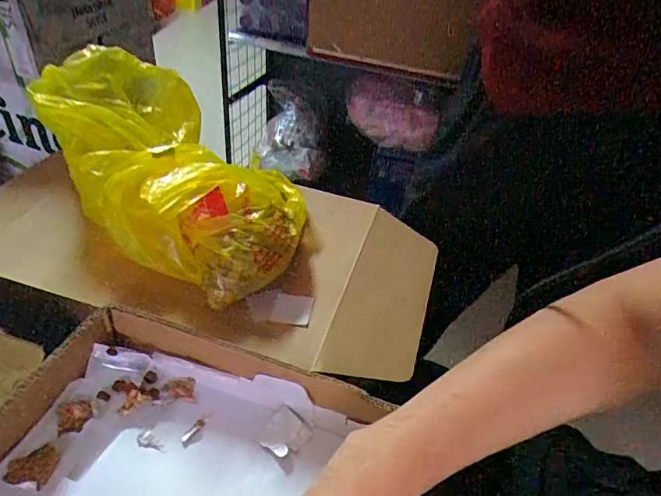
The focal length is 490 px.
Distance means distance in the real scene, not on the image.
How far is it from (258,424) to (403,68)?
1.275m

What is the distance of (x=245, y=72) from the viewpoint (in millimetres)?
1670

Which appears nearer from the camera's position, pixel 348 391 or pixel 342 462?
pixel 342 462

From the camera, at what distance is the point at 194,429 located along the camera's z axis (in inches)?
15.56

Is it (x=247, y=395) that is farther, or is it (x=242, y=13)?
(x=242, y=13)

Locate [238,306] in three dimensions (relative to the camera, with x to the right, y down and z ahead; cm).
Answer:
(-8.3, 5.3, 44.2)

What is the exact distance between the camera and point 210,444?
389mm

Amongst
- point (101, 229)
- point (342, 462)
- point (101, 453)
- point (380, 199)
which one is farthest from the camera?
point (380, 199)

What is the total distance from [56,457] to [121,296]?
0.138 meters

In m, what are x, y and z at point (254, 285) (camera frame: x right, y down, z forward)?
(-0.069, 0.034, 0.444)

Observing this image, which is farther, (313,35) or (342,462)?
(313,35)

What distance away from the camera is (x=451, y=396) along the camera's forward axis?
303mm

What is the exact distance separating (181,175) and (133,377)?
18.9 cm

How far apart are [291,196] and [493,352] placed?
1.034 feet

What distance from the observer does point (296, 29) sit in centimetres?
148.2

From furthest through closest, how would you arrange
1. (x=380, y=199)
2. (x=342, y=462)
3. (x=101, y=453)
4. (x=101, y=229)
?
(x=380, y=199) → (x=101, y=229) → (x=101, y=453) → (x=342, y=462)

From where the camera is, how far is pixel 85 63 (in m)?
0.514

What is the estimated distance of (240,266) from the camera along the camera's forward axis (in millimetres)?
439

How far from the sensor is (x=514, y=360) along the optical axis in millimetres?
300

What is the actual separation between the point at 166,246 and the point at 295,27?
4.021ft

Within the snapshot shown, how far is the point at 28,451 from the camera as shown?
36.8 centimetres

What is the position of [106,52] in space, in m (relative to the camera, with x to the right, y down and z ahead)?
(-0.245, -0.213, 0.531)

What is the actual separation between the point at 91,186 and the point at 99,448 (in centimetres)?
22.7
